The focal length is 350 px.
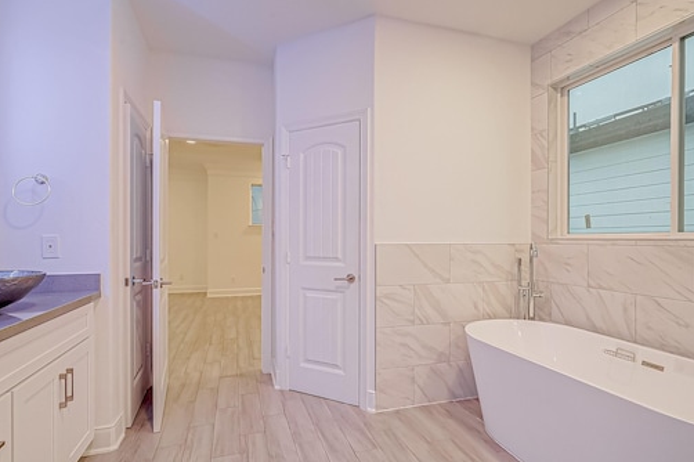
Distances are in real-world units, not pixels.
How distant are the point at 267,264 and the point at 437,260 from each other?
1.54m

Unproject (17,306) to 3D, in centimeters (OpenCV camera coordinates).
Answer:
(-144, 33, 151)

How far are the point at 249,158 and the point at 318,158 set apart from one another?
4.11 metres

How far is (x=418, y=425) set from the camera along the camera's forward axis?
228cm

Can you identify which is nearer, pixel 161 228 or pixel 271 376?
pixel 161 228

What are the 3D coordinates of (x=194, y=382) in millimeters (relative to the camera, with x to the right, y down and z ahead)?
(-1300, 1292, 2923)

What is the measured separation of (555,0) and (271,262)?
2.87 m

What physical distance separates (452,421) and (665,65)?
260 cm

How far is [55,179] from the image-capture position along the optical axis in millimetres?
1935

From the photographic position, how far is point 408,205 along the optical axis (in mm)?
2644

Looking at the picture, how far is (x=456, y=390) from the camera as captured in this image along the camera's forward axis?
2.66m

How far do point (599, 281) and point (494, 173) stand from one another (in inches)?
41.9

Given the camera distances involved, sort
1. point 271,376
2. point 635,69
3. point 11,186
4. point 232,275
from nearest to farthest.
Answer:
1. point 11,186
2. point 635,69
3. point 271,376
4. point 232,275

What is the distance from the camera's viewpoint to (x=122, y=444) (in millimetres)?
2001

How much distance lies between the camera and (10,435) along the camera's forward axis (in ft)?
3.77

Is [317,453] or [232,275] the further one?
[232,275]

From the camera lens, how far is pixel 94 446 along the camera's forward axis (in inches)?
75.2

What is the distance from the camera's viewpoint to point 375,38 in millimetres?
2593

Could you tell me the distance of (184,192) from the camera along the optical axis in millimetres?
7751

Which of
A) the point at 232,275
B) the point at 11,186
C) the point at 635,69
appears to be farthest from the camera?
the point at 232,275

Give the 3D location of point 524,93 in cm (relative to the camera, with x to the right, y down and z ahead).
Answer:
(145, -111, 298)

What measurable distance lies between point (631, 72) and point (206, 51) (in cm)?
320

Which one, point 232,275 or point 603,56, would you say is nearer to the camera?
point 603,56
